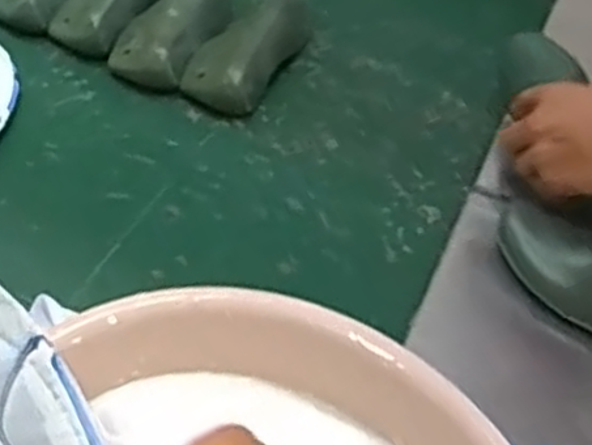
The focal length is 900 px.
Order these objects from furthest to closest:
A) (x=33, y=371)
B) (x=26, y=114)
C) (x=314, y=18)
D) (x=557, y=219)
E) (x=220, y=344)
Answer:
1. (x=314, y=18)
2. (x=26, y=114)
3. (x=557, y=219)
4. (x=220, y=344)
5. (x=33, y=371)

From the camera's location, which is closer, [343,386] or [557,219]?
[343,386]

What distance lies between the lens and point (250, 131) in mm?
861

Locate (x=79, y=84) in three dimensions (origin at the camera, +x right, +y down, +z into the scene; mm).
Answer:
(-212, -135, 864)

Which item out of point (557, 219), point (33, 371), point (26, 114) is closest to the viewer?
point (33, 371)

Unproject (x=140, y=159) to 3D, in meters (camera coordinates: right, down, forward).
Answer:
(-0.142, -0.057, 0.819)

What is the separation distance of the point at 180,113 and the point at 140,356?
0.375 m

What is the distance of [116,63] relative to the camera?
87.9 centimetres

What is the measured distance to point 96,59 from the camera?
0.887 metres

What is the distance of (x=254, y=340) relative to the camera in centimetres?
53.4

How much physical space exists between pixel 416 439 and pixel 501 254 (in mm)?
265

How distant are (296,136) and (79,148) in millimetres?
204

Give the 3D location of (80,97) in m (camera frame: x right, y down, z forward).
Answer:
(-0.208, -0.120, 0.854)

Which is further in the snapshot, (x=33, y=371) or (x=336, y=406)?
(x=336, y=406)

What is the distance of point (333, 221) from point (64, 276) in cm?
23.5

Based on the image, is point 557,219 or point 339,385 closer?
point 339,385

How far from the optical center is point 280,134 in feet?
2.837

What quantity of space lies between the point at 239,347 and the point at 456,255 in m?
0.359

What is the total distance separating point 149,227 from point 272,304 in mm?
260

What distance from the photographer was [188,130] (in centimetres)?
84.9

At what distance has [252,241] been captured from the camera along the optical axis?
0.773 meters

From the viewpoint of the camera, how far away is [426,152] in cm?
86.4

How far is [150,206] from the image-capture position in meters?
0.780
